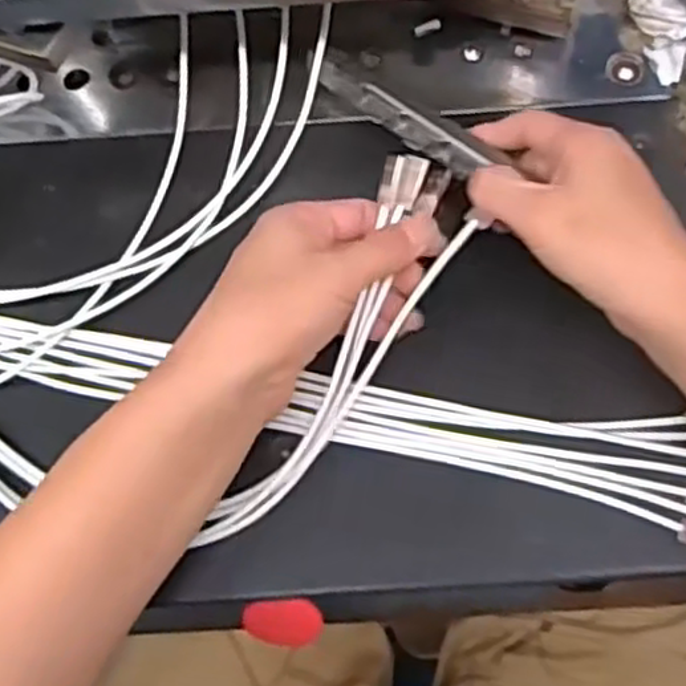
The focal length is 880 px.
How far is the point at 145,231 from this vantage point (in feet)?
1.645

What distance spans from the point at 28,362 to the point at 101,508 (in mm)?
136

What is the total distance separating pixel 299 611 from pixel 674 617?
23.7 cm

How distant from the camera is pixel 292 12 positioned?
19.08 inches

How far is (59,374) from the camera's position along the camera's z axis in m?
0.475

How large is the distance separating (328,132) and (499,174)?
116 millimetres

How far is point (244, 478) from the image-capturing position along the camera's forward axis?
448 millimetres

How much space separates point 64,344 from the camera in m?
0.473

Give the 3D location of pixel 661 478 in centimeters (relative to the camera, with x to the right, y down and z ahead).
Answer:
(15.6, 6.6, 42.8)

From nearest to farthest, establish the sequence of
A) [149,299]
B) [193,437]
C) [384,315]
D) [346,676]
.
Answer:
[193,437] < [384,315] < [149,299] < [346,676]

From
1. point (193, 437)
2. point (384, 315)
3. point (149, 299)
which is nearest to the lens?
point (193, 437)

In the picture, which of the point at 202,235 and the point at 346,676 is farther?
the point at 346,676

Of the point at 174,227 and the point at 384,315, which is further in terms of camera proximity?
the point at 174,227

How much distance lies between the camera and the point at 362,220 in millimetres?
438

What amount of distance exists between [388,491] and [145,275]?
186 mm

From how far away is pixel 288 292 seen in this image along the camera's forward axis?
0.373 metres

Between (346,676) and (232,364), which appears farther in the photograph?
(346,676)

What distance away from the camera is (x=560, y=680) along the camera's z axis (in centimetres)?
56.4

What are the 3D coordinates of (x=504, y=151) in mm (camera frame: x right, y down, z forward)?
(86, -102, 458)

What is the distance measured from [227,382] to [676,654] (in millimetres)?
348

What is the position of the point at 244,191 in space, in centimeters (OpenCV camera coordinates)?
(-5.4, -8.5, 49.2)

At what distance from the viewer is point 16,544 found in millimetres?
358

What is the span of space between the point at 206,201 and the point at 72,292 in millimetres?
86
